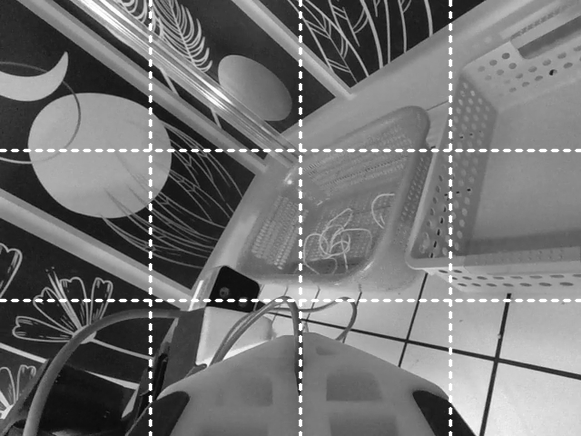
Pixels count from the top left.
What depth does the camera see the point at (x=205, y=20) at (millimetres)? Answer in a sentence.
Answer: The point at (x=205, y=20) sits 654 mm from the camera.
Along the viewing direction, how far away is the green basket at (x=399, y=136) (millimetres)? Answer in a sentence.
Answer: Seen from the camera, the green basket at (x=399, y=136) lies at a depth of 505 mm.
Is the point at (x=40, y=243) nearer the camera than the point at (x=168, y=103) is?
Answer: Yes.
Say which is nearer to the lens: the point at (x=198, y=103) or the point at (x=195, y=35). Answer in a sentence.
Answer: Of the point at (x=195, y=35) and the point at (x=198, y=103), the one nearer the lens is the point at (x=195, y=35).
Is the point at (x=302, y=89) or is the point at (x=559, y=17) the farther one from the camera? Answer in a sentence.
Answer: Ranking the point at (x=302, y=89) and the point at (x=559, y=17) by depth, the farther comes out as the point at (x=302, y=89).
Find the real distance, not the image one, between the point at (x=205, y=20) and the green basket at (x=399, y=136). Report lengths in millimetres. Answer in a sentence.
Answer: Between the point at (x=205, y=20) and the green basket at (x=399, y=136), the distance is 426 mm.
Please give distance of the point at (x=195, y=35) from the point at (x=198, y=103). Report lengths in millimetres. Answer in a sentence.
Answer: The distance separating the point at (x=195, y=35) and the point at (x=198, y=103) is roughly 149 mm.
